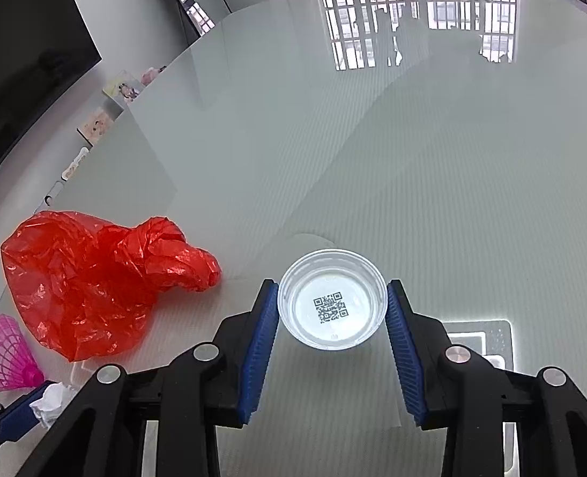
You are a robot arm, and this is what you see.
How far is the point at (251, 255) from me, looking through this camera in cm? Digits only.
=> 20.8
Find the distance between the point at (250, 2) and the point at (262, 308). (Unit: cm) Digits only.
=> 224.7
Check whether the point at (275, 41) lies at a greater depth than the point at (183, 38). True or false?
=> false
Checking: how far is the point at (250, 2) from my camera right now in cm? Digits only.
=> 172.1
How far off is the point at (109, 235) from whoever took this picture in cm? Digits only.
=> 18.2
What is the distance between the camera and the point at (552, 234) in cm? Digits only.
=> 15.2
Camera distance of the point at (262, 308) in cm? Digits only.
=> 9.9
